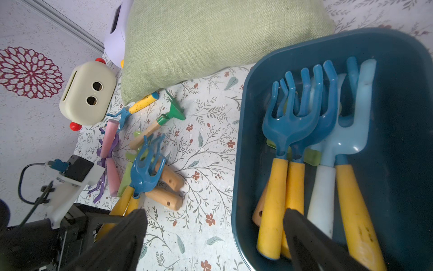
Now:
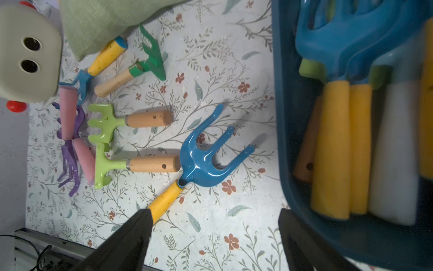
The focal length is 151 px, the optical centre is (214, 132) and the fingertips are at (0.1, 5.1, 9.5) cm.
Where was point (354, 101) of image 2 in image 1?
[290, 174]
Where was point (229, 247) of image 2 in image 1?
out of view
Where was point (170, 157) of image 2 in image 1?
[174, 197]
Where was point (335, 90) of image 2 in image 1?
[276, 165]
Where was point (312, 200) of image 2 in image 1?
[257, 241]
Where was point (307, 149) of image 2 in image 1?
[262, 200]
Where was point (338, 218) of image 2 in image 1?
[270, 258]
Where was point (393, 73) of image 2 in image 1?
[322, 157]
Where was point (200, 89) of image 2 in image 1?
[202, 139]
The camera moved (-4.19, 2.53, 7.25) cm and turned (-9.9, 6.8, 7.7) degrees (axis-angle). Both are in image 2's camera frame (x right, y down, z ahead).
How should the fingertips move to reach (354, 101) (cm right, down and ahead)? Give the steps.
In image 1: (290, 174)
Lens distortion: small
With the camera's turn undone = (290, 174) rotated by (9.9, -6.8, -7.7) degrees = (270, 137)
Disparity in x = 270 − 354 = -84 px
Pixels from centre = 270 − 214 = 56 px
Depth = (focal length × move right − pixels from centre × move ahead) / disparity = (151 × (-4.19) − 56 × 7.25) / (-84) = (-632.69 − 406) / (-84) = -1038.69 / (-84) = 12.4 cm
Right of the camera = (x − centre x) × depth / focal length = (354 − 214) × 12.4 / 151 = 11.5 cm
Down from the camera = (y − centre y) × depth / focal length = (101 − 132) × 12.4 / 151 = -2.5 cm
From the fingertips = (right, down, depth) − fingertips = (11.5, -2.5, 12.4) − (0.1, 5.1, 9.5) = (11.4, -7.6, 2.9) cm
Between the fingers? no
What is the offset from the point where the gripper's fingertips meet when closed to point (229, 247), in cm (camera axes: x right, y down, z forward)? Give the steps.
In image 1: out of view, so can't triangulate
Depth ≈ 19.5 cm
Right of the camera ≈ 2.0 cm
Down from the camera ≈ 13.8 cm
From the fingertips = (right, down, depth) − fingertips = (2.0, 13.8, 19.5) − (0.1, 5.1, 9.5) = (1.9, 8.7, 10.0) cm
Between the fingers? no
